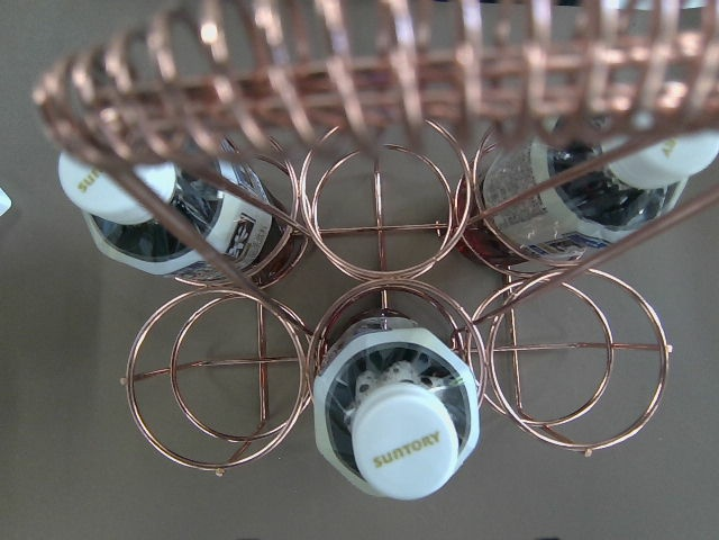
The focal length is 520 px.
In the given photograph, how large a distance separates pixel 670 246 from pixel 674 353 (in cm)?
7.6

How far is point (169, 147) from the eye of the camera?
93mm

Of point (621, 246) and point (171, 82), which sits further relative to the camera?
point (621, 246)

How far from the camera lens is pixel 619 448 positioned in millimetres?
362

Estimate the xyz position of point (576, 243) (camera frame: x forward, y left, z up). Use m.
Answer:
(0.213, -0.088, 0.012)

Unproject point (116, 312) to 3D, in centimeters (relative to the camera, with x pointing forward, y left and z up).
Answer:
(37.2, 17.4, -2.8)

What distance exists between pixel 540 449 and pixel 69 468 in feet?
1.076

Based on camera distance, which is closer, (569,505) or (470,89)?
(470,89)

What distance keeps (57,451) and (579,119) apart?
1.310 feet

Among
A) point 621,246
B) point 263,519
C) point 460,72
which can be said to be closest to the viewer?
point 460,72

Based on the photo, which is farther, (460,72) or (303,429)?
(303,429)

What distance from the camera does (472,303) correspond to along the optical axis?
0.370 metres

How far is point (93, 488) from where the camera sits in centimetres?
36.1

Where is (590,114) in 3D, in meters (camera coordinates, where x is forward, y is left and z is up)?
(0.088, -0.039, 0.027)

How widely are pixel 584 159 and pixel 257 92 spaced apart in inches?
5.40

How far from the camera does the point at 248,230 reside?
0.224 meters

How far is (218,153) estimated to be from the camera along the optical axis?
0.095 m

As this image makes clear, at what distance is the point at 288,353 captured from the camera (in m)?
0.368

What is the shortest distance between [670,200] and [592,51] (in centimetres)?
13.5

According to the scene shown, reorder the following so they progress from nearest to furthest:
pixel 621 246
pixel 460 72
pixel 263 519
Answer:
pixel 460 72 → pixel 621 246 → pixel 263 519

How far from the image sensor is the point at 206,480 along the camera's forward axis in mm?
361

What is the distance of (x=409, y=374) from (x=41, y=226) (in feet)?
1.072

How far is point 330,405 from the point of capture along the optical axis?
0.602 ft
